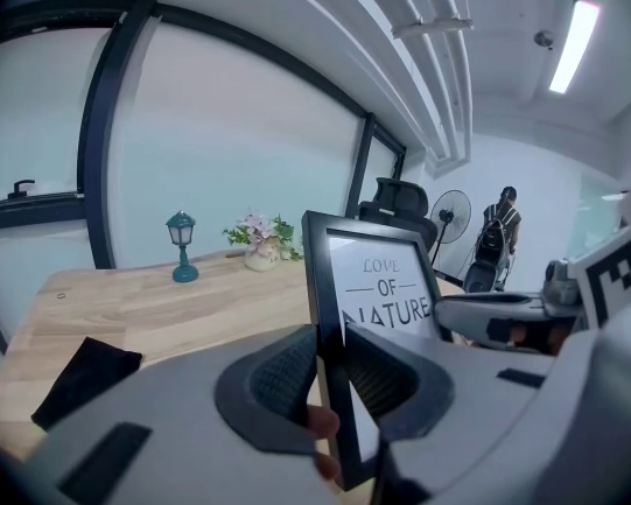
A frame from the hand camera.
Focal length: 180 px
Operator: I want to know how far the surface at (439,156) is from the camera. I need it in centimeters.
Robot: I'd say 218.5 cm.
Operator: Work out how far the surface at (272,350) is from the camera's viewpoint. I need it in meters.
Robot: Depth: 0.077 m.
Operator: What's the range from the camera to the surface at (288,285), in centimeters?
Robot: I'd say 53.5 cm.
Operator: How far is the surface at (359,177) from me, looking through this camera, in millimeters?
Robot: That's 1410 mm.
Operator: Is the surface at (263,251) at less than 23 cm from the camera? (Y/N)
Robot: N.
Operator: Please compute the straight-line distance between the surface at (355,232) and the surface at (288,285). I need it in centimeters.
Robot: Estimated: 42.8 cm.
